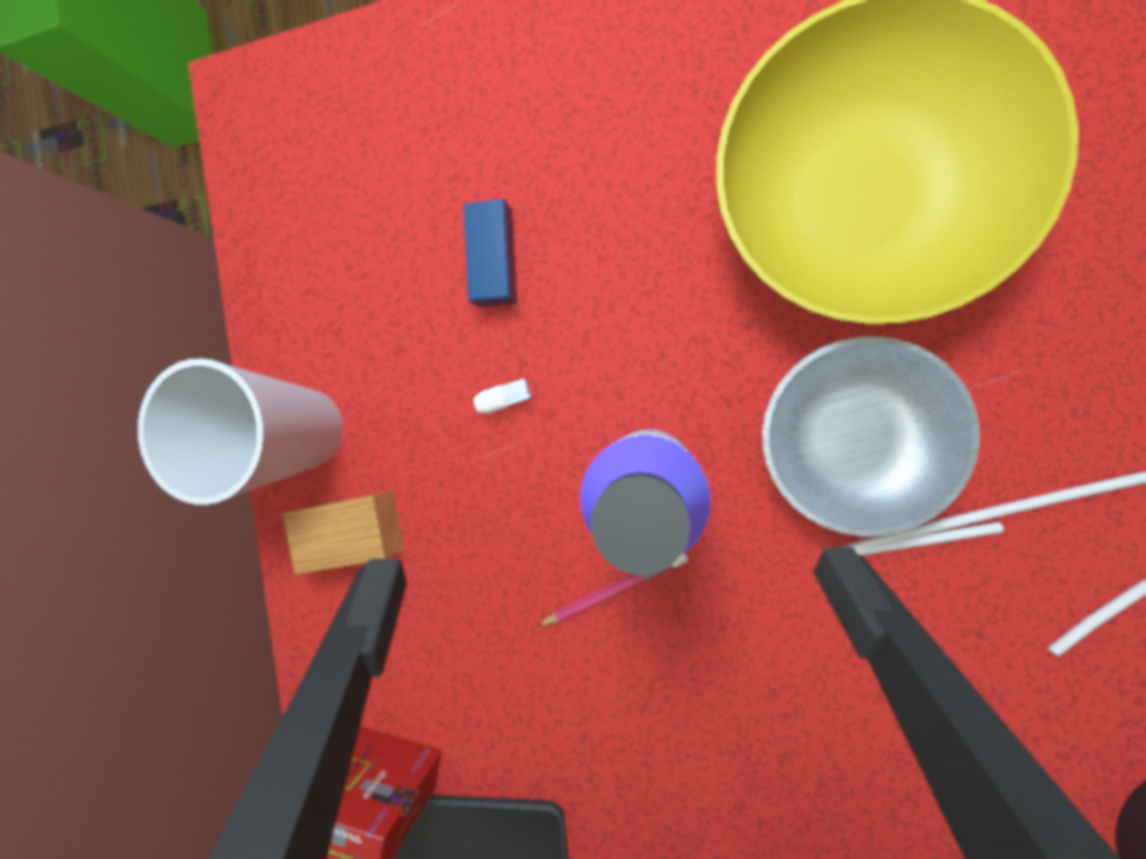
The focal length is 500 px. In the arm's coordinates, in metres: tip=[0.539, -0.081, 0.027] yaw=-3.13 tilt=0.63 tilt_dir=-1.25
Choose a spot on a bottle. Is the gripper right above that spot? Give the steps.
Bottle: at (645, 505)
Going straight down, the gripper lands at: (627, 523)
Error right in the image ≈ 0.006 m
Error up in the image ≈ 0.006 m
Image right, in the arm's axes = (cos(yaw), sin(yaw)) = (cos(-3.13), sin(-3.13)) = (-1.000, -0.012)
Image up, in the arm's axes = (-sin(yaw), cos(yaw)) = (0.012, -1.000)
Move = error right × image right + error up × image up = 0.006 × (-1.000, -0.012) + 0.006 × (0.012, -1.000) = (-0.006, -0.006) m
Goal = tip + move = (0.539, -0.081) + (-0.006, -0.006) = (0.533, -0.087) m
Length of the move = √((-0.006)² + (-0.006)²) = 0.008 m
Lined up (within 0.02 m)? 0.008 < 0.02, so yes
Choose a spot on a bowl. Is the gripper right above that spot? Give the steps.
Bowl: at (871, 435)
Going straight down, the gripper lands at: (627, 523)
Error right in the image ≈ 0.126 m
Error up in the image ≈ 0.021 m
Image right, in the arm's axes = (cos(yaw), sin(yaw)) = (cos(-3.13), sin(-3.13)) = (-1.000, -0.012)
Image up, in the arm's axes = (-sin(yaw), cos(yaw)) = (0.012, -1.000)
Move = error right × image right + error up × image up = 0.126 × (-1.000, -0.012) + 0.021 × (0.012, -1.000) = (-0.126, -0.023) m
Goal = tip + move = (0.539, -0.081) + (-0.126, -0.023) = (0.413, -0.104) m
Length of the move = √((-0.126)² + (-0.023)²) = 0.128 m
Lined up (within 0.02 m)? 0.128 ≥ 0.02, so no
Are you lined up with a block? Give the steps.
Block: at (489, 253)
Going straight down, the gripper lands at: (627, 523)
Error right in the image ≈ -0.088 m
Error up in the image ≈ 0.131 m
Image right, in the arm's axes = (cos(yaw), sin(yaw)) = (cos(-3.13), sin(-3.13)) = (-1.000, -0.012)
Image up, in the arm's axes = (-sin(yaw), cos(yaw)) = (0.012, -1.000)
Move = error right × image right + error up × image up = -0.088 × (-1.000, -0.012) + 0.131 × (0.012, -1.000) = (0.090, -0.130) m
Goal = tip + move = (0.539, -0.081) + (0.090, -0.130) = (0.629, -0.211) m
Length of the move = √(0.090² + (-0.130)²) = 0.158 m
Lined up (within 0.02 m)? 0.158 ≥ 0.02, so no
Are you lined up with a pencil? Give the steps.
Pencil: at (606, 593)
Going straight down, the gripper lands at: (627, 523)
Error right in the image ≈ -0.023 m
Error up in the image ≈ -0.074 m
Image right, in the arm's axes = (cos(yaw), sin(yaw)) = (cos(-3.13), sin(-3.13)) = (-1.000, -0.012)
Image up, in the arm's axes = (-sin(yaw), cos(yaw)) = (0.012, -1.000)
Move = error right × image right + error up × image up = -0.023 × (-1.000, -0.012) + (-0.074) × (0.012, -1.000) = (0.022, 0.074) m
Goal = tip + move = (0.539, -0.081) + (0.022, 0.074) = (0.561, -0.007) m
Length of the move = √(0.022² + 0.074²) = 0.077 m
Lined up (within 0.02 m)? 0.077 ≥ 0.02, so no
